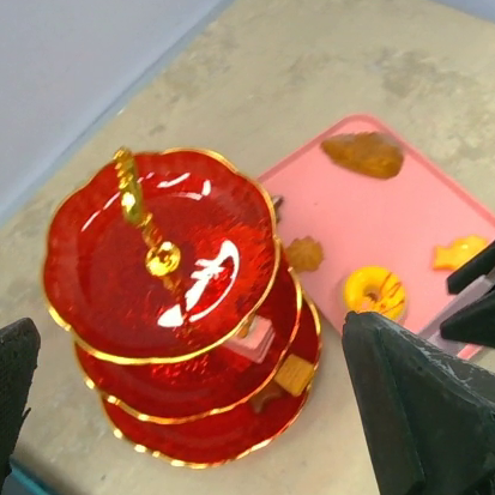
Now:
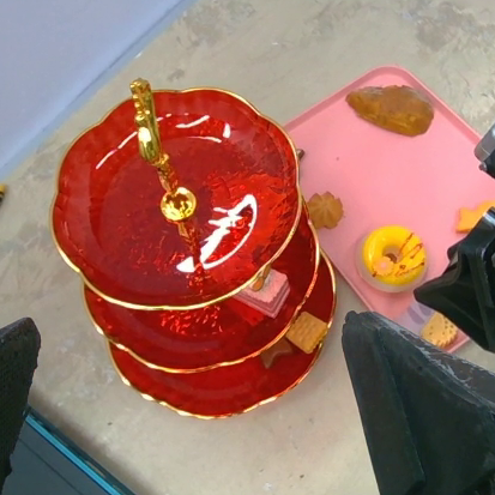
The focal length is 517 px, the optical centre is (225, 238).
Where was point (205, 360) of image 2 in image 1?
[195, 408]
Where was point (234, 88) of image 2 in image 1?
[213, 142]
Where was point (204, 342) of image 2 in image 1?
[194, 391]
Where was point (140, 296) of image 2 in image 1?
[130, 350]
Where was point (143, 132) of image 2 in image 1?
[127, 197]
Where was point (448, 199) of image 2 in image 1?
[423, 238]
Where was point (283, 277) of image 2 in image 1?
[267, 323]
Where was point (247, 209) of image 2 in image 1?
[229, 260]
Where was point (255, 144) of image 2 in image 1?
[234, 199]
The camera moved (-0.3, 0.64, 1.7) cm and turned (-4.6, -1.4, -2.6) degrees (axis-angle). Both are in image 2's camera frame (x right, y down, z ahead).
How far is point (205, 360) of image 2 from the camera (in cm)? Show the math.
Same point in image 1: (195, 408)
Lens distortion: small
With the camera's turn undone = (195, 408) rotated by (4.6, 1.4, 2.6) degrees = (202, 362)
Shift in x = 202 - 205 = -3 px, too small to triangulate
Depth ≈ 38.3 cm
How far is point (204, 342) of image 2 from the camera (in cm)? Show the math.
Same point in image 1: (194, 391)
Lens distortion: small
With the camera's turn undone = (194, 391) rotated by (4.6, 1.4, 2.6) degrees = (201, 345)
Shift in x = 201 - 204 = -3 px, too small to triangulate
Depth ≈ 39.7 cm
